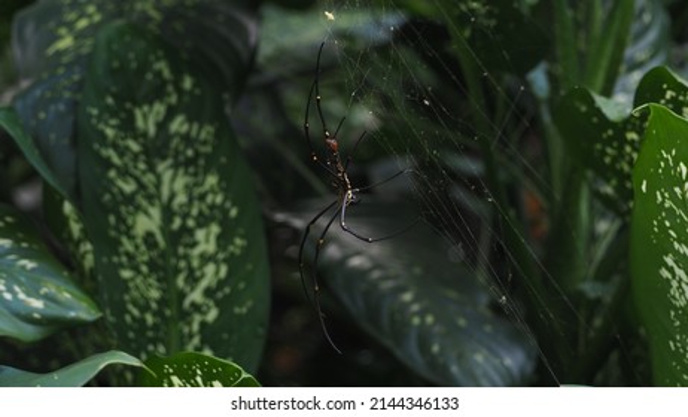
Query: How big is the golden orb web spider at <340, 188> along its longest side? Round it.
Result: 17 cm.
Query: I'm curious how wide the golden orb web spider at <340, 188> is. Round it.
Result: 5 cm.
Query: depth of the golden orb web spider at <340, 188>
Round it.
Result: 94 cm.
